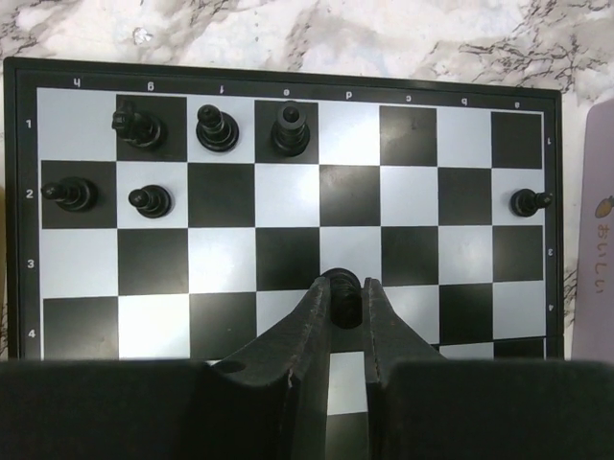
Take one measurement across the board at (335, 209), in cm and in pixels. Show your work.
Real size ≈ 27.9 cm
Edge pixels: (8, 208), (561, 211)
Apparent size = √((561 - 8)² + (211 - 208)²) = 553 px
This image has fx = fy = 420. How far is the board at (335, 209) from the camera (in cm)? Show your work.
Distance from the camera = focal length · real size / apparent size = 420 · 27.9 / 553 = 21.2 cm
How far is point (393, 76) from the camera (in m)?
0.24
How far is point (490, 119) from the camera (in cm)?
22.9
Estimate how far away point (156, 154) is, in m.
0.20
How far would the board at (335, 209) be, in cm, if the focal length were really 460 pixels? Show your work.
Distance from the camera = focal length · real size / apparent size = 460 · 27.9 / 553 = 23.2 cm
